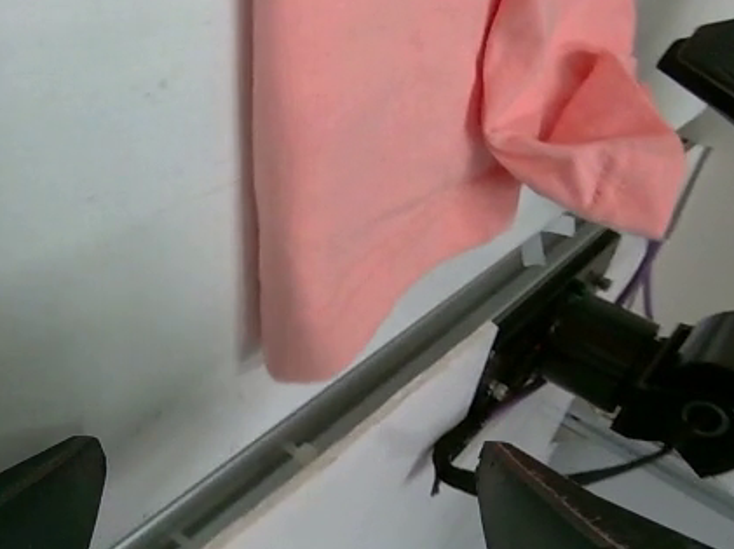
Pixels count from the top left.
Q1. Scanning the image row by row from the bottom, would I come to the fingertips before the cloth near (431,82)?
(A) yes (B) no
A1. (A) yes

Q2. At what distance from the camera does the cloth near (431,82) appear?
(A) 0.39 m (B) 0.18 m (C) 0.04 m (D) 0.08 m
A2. (B) 0.18 m

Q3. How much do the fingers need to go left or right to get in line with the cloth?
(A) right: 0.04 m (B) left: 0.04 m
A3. (A) right: 0.04 m

